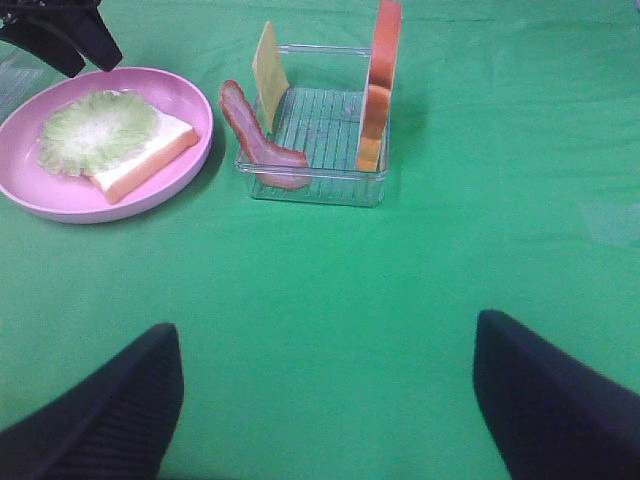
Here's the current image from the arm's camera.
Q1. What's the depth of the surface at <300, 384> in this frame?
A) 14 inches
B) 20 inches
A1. A) 14 inches

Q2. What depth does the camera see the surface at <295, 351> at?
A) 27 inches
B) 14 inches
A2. B) 14 inches

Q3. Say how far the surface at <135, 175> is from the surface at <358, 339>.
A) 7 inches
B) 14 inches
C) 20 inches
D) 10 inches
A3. D) 10 inches

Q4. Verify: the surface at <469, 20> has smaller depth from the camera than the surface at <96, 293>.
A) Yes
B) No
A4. B) No

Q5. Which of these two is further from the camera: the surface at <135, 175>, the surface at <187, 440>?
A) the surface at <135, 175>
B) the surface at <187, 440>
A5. A) the surface at <135, 175>

